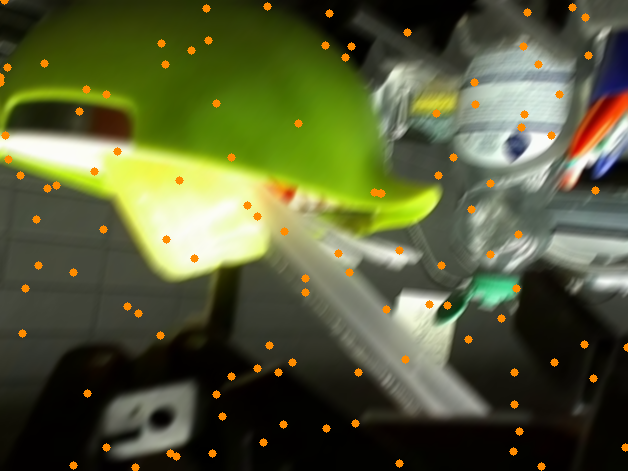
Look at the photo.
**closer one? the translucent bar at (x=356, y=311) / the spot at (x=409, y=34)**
The translucent bar at (x=356, y=311) is the nearer one.

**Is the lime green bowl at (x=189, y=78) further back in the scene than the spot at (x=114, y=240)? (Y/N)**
N

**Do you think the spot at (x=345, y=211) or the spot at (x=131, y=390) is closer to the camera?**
The spot at (x=131, y=390), I think.

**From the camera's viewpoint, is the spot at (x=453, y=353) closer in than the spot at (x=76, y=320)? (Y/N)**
N

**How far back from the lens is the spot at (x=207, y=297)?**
It's 0.664 meters away.

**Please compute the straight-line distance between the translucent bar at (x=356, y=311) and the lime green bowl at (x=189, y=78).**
Approximately 0.093 meters.

